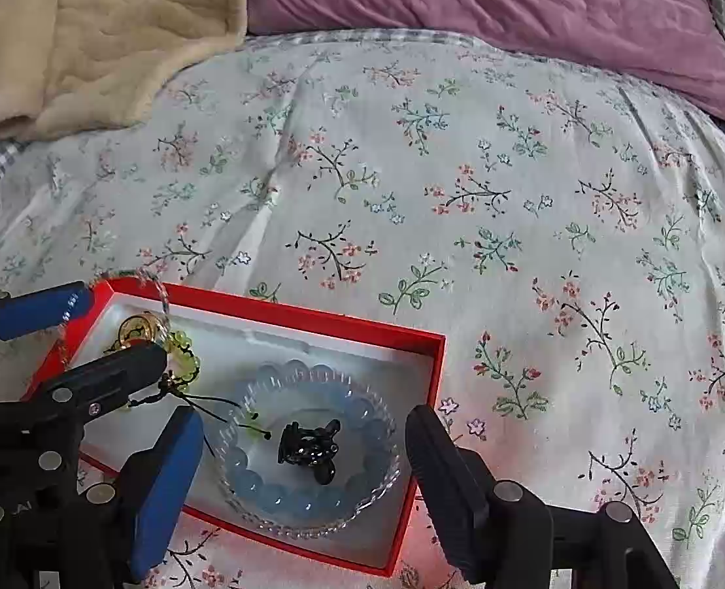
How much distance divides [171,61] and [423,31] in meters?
0.31

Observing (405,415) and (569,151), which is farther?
(569,151)

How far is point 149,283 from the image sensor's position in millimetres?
180

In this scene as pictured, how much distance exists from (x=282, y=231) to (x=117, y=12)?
1.819ft

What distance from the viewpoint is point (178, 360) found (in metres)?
0.17

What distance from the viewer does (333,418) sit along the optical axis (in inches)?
5.94

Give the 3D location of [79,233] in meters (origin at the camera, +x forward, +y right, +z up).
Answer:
(0.292, -0.250, 0.059)

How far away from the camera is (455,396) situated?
0.643ft

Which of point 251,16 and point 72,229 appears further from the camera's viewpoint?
point 251,16

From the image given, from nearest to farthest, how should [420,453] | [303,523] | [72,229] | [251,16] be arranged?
[420,453] < [303,523] < [72,229] < [251,16]

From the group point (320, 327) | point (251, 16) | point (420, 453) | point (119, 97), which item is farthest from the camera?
point (251, 16)

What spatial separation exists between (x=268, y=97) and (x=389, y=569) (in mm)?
369

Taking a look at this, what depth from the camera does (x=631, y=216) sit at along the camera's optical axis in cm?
24.7

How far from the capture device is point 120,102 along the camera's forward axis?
1.193 feet

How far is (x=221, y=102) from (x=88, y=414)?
342mm

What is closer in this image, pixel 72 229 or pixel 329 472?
pixel 329 472

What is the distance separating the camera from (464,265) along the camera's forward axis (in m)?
0.24

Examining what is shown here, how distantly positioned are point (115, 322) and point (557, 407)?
233 mm

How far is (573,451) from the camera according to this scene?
0.543 ft

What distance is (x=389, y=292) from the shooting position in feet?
0.76

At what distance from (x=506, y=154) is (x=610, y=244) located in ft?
0.34

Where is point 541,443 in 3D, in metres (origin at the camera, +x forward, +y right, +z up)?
(0.170, 0.088, -0.069)

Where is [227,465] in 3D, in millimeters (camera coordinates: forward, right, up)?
(139, -51, -66)
